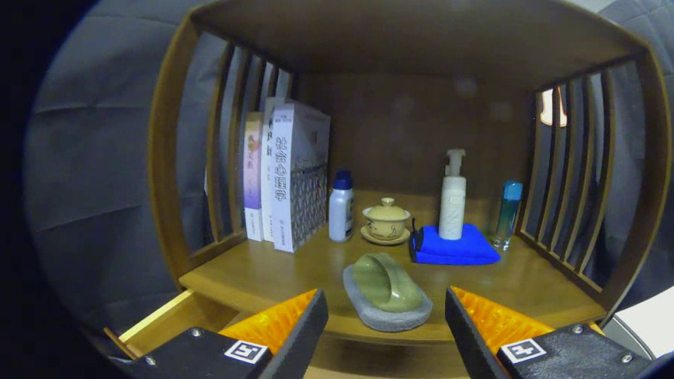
Q1. Which of the spot @ (256, 276) and the lidded yellow teacup @ (385, 220) is at the greater distance from the camera?
A1. the lidded yellow teacup

Q2. The spot at (198, 80) closer than the folded blue cloth @ (456, 246)? Yes or no?
A2. no

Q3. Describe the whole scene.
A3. A gripper with orange fingers reaches toward a wooden shelf with slatted sides. Books stand on the left, and bottles, a lidded cup on a saucer and a blue cloth are arranged toward the back. A green and grey handled object sits near the front edge, and dark grey fabric hangs around the shelf.

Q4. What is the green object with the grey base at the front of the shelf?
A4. A scrubbing brush with a handle

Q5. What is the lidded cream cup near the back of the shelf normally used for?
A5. Brewing and drinking tea

Q6. Guess how far the blue cap @ (344, 178) is from the lens.
A6. 0.410 m

